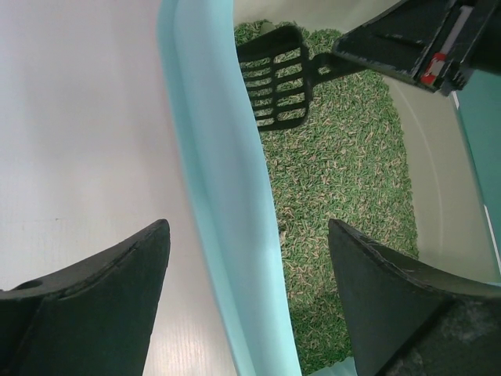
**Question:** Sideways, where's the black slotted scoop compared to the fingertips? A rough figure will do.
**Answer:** Roughly 32 mm to the right for the black slotted scoop.

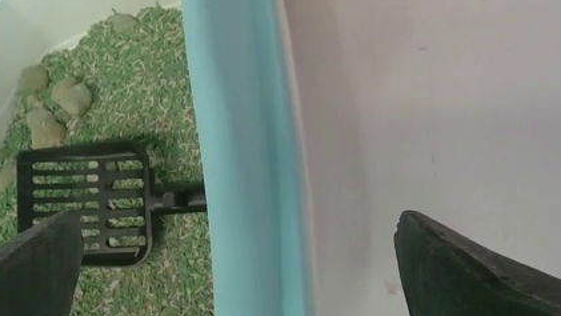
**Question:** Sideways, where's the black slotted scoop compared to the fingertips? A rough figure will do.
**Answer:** Roughly 121 mm to the left for the black slotted scoop.

